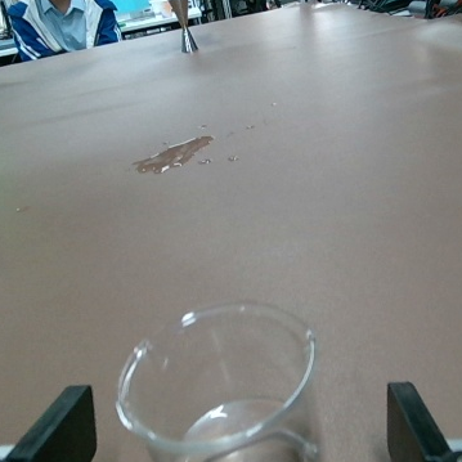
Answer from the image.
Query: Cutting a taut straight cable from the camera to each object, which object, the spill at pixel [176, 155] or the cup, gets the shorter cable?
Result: the cup
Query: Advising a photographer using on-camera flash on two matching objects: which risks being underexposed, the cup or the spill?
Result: the spill
